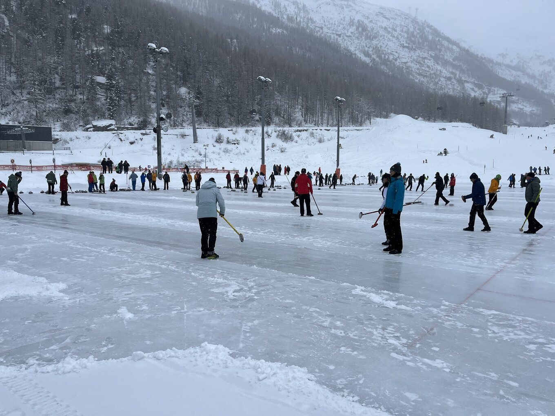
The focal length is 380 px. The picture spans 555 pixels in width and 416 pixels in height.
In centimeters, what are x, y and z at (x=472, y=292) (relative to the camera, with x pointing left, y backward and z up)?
(-239, -470, -103)

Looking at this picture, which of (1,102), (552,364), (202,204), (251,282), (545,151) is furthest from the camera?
(1,102)

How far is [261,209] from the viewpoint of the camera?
48.1ft

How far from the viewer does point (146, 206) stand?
1543 centimetres

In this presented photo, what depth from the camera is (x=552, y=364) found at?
116 inches

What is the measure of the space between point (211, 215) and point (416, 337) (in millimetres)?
3983

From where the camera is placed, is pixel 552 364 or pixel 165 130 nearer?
pixel 552 364

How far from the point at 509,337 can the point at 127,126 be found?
267 feet

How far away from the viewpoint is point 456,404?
244cm

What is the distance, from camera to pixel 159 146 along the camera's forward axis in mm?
25719

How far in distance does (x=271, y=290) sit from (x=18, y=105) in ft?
311

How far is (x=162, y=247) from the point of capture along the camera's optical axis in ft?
24.6

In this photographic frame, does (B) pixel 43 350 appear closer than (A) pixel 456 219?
Yes

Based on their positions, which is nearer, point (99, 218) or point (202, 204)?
point (202, 204)

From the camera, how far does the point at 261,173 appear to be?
2134 centimetres

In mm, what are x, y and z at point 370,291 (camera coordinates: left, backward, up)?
(-1153, -4738, -1032)

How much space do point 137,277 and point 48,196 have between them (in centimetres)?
1829

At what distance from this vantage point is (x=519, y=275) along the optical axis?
18.0ft

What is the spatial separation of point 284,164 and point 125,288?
47.9 m

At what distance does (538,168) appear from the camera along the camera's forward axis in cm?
4544

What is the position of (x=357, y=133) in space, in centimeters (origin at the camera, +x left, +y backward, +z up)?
(-1641, -7838, 1532)

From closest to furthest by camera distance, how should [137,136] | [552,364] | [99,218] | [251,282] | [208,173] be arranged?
[552,364]
[251,282]
[99,218]
[208,173]
[137,136]

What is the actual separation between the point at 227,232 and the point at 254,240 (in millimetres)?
1347
